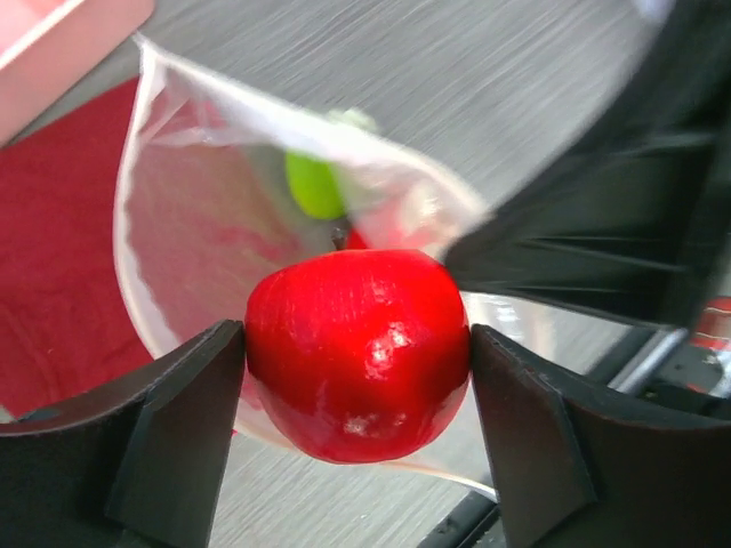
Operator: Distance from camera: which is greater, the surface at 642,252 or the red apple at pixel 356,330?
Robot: The surface at 642,252.
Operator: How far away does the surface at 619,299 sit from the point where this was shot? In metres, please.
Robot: Roughly 0.156 m.
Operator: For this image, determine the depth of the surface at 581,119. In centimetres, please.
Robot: Roughly 44.4 cm.
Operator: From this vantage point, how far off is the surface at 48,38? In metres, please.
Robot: Roughly 0.250 m.
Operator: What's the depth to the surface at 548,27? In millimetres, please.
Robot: Roughly 432 mm.
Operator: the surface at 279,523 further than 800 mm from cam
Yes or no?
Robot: No.
